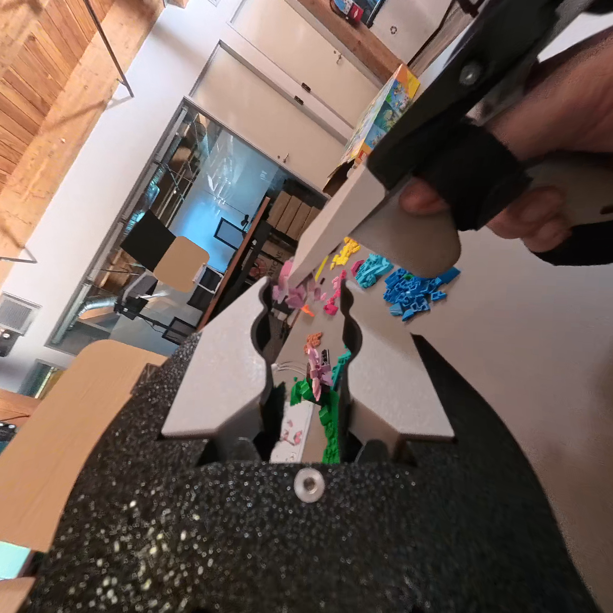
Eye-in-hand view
**Given the point at 226,141 and the point at 2,121, return the one farther from the camera.
(a) the point at 2,121 (b) the point at 226,141**
b

**Given the point at 493,176 and the point at 547,266, return the one farther from the camera.
(a) the point at 547,266 (b) the point at 493,176**
a

**Given the point at 345,25 and the point at 51,378, return the one farther from the camera.
(a) the point at 51,378 (b) the point at 345,25**
a

**If I'm looking through this camera, how far away is the point at 321,437?
(a) 0.31 m (b) 0.20 m**
a

